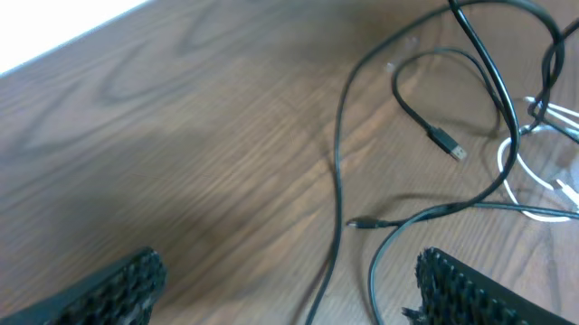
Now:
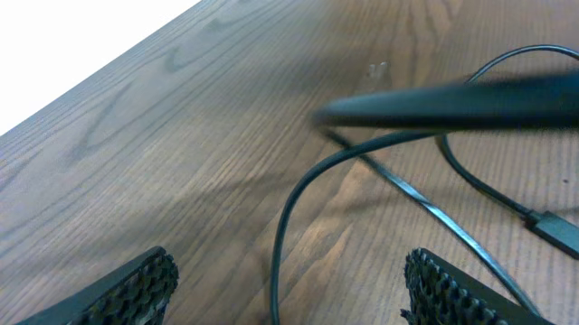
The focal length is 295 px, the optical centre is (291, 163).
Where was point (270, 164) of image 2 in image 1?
[327, 91]
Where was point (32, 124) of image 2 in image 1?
[135, 15]
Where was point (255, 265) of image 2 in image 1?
[316, 148]
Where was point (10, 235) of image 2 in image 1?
[141, 96]
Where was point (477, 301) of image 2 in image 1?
on the gripper
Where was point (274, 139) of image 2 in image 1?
[331, 75]
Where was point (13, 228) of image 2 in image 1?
[142, 92]
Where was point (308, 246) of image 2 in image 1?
[349, 144]
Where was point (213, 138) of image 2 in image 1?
[287, 63]
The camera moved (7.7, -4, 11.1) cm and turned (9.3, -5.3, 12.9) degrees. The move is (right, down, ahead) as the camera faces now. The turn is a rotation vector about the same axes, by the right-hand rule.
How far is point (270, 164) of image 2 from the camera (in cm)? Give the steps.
In image 1: (327, 91)
Lens distortion: small
With the camera's turn undone = (327, 91) rotated by (-9.3, 5.3, -12.9) degrees = (342, 130)
Parallax in x = 342 − 270 = 72 px
Pixels from centre = 342 − 291 = 51 px
Depth = (focal length × move right − pixels from centre × move ahead) / parallax = (295 × 7.7 − 51 × 11.1) / 72 = (2271.5 − 566.1) / 72 = 1705.4 / 72 = 23.7 cm
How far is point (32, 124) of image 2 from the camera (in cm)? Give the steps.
In image 1: (135, 15)
Lens distortion: small
With the camera's turn undone = (135, 15) rotated by (-9.3, 5.3, -12.9) degrees = (155, 107)
Parallax in x = 155 − 32 = 123 px
Pixels from centre = 155 − 291 = -136 px
Depth = (focal length × move right − pixels from centre × move ahead) / parallax = (295 × 7.7 − (-136) × 11.1) / 123 = (2271.5 − (-1509.6)) / 123 = 3781.1 / 123 = 30.7 cm
